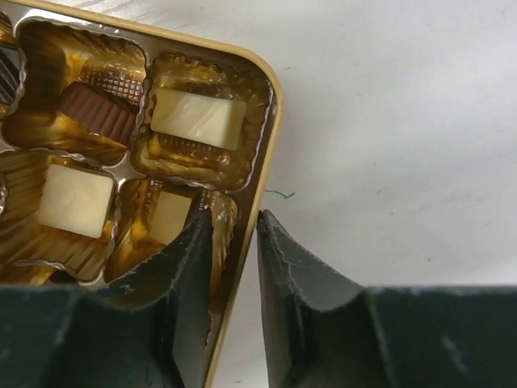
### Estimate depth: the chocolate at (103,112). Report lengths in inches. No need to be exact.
Around 6 inches.

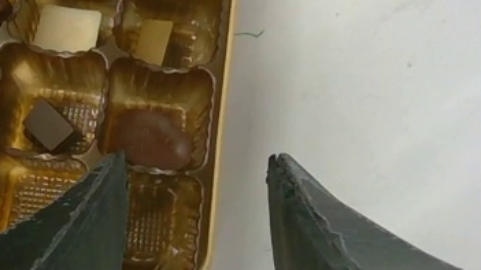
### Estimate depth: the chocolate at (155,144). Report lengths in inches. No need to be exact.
Around 10 inches.

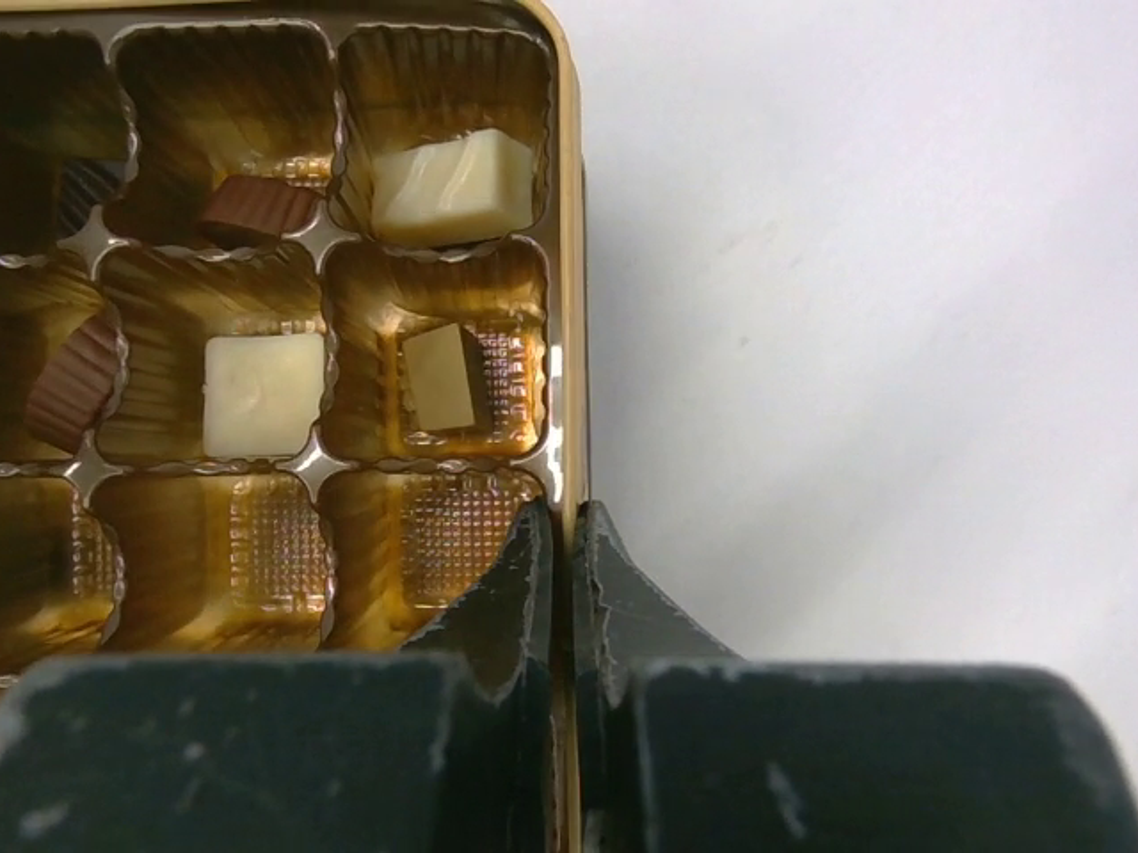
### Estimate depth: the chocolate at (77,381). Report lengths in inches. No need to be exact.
Around 7 inches.

